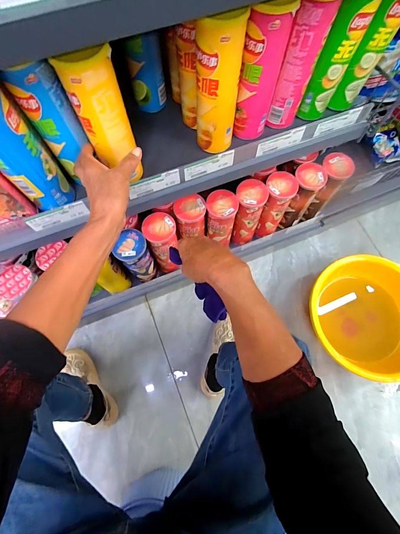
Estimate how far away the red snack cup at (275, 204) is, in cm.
67.8
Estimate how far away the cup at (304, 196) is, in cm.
68.3
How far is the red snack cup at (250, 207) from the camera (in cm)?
67.1
